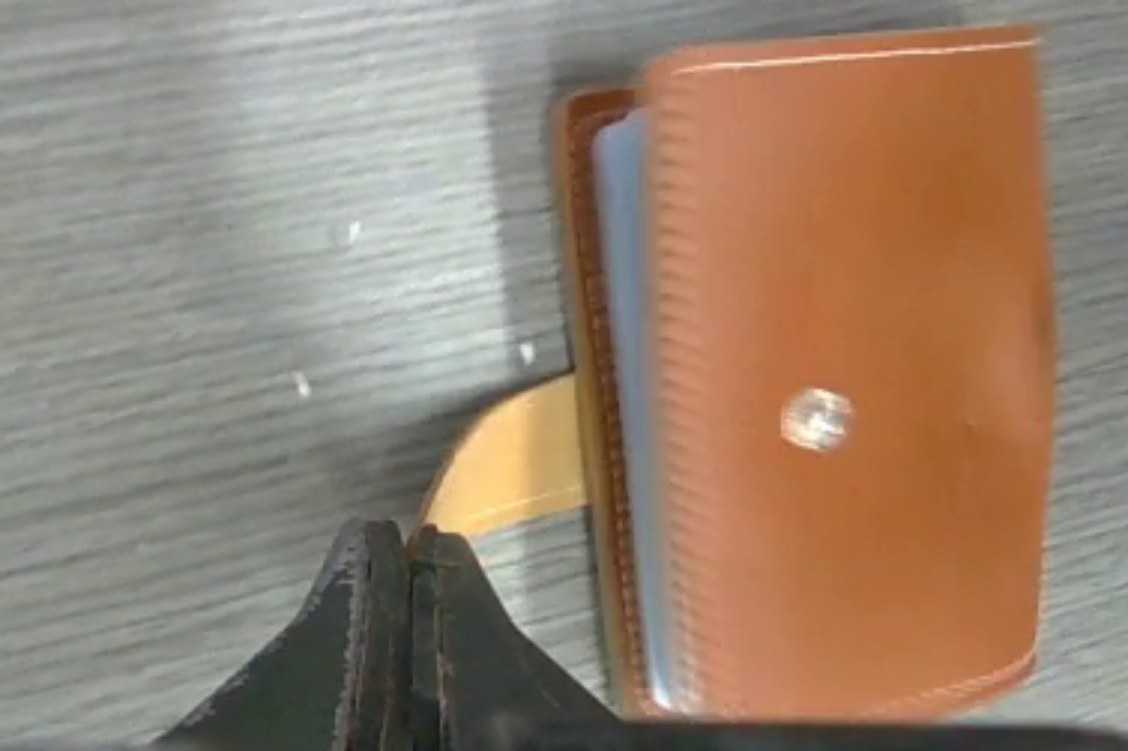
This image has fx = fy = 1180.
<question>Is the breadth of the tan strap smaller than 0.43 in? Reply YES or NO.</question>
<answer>NO</answer>
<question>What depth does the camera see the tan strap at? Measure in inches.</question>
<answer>7.0 in</answer>
